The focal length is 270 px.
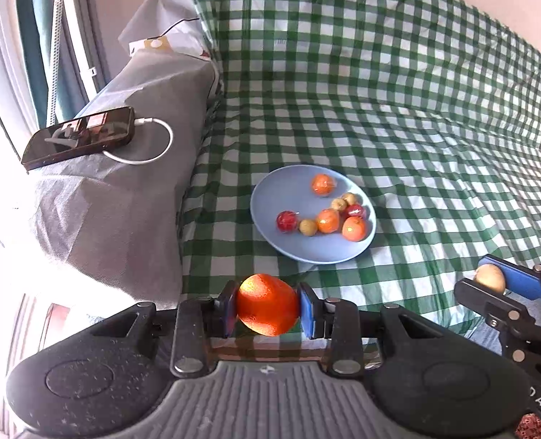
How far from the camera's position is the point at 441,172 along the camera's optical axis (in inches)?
20.56

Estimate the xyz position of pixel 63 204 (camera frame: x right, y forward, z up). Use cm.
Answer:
(-20.0, 20.3, 1.5)

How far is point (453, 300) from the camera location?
1.085 feet

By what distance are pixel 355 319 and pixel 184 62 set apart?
529 mm

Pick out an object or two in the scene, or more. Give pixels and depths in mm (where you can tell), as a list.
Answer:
- white cable (171, 137)
- cloth (403, 126): 617 mm
- phone (79, 139): 247 mm
- pillow (133, 198): 253 mm
- plate (288, 198): 427 mm

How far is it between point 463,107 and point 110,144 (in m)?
0.947

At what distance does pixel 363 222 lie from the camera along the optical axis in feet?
1.245

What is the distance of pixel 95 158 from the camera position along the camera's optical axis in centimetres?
24.8

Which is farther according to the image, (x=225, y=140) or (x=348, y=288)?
(x=225, y=140)

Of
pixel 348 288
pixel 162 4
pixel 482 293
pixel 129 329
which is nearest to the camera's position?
pixel 129 329

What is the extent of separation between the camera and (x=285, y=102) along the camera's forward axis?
25.01 inches

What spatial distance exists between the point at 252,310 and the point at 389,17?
78.1 cm

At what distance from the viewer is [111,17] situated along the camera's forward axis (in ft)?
2.022

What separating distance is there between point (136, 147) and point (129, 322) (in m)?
0.252

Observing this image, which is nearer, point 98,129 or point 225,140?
point 98,129

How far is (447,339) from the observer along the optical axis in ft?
0.201

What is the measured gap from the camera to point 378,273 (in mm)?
358

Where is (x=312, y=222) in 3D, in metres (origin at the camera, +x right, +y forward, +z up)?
(0.060, 0.380, -0.004)
